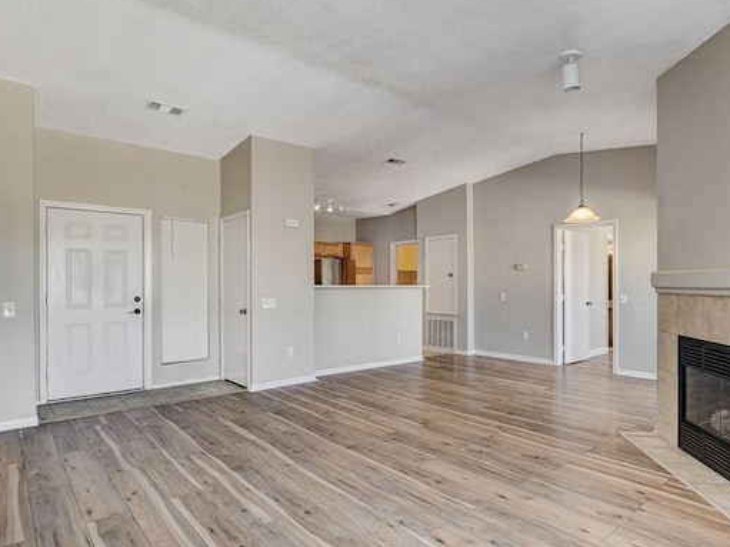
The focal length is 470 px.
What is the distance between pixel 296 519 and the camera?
7.83 feet

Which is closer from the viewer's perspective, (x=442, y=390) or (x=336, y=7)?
(x=336, y=7)

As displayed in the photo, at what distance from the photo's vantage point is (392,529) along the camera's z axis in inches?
89.3

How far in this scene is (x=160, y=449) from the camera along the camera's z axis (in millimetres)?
3413

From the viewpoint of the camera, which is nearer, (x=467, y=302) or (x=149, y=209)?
(x=149, y=209)

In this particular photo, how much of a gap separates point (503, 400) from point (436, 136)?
3136 millimetres

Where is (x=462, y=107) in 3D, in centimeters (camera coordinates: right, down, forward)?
(100, -170, 480)

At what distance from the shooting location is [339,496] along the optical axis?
8.66 feet

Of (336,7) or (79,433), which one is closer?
(336,7)

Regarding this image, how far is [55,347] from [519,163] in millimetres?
6355

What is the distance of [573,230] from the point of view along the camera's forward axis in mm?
6926

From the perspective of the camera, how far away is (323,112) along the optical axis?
188 inches

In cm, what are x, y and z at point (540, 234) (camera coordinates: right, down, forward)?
(264, -57, 694)

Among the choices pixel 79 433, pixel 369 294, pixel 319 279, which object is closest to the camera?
pixel 79 433

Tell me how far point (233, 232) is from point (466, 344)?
4288 millimetres

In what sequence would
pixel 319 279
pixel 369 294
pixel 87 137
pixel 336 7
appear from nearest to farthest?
pixel 336 7
pixel 87 137
pixel 369 294
pixel 319 279

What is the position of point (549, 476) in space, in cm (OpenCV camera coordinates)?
(116, 127, 287)

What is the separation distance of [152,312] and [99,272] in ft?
2.25

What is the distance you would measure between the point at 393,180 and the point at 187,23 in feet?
14.4

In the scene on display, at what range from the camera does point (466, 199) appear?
7772 millimetres

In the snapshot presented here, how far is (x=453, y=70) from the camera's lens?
394 cm

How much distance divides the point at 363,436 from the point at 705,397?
2.46 m

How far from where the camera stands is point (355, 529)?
89.8 inches
